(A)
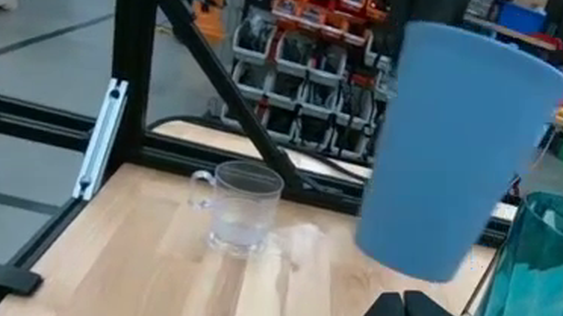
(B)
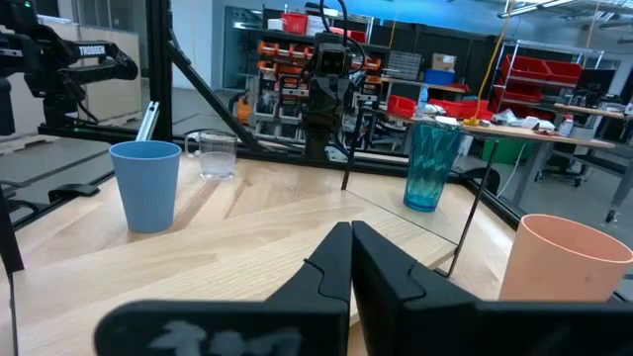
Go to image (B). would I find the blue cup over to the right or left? left
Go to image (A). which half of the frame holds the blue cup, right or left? right
